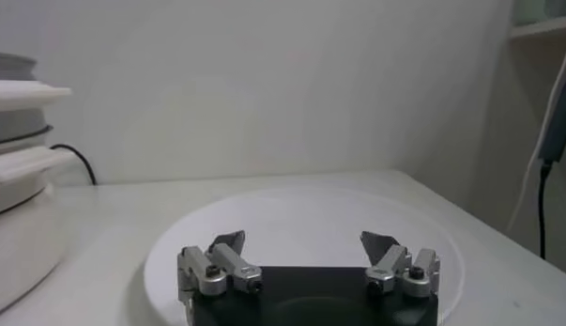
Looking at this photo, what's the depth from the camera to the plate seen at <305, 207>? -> 45 cm
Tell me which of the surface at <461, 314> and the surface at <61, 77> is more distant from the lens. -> the surface at <61, 77>
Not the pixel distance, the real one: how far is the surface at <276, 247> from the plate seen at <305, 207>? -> 10 cm
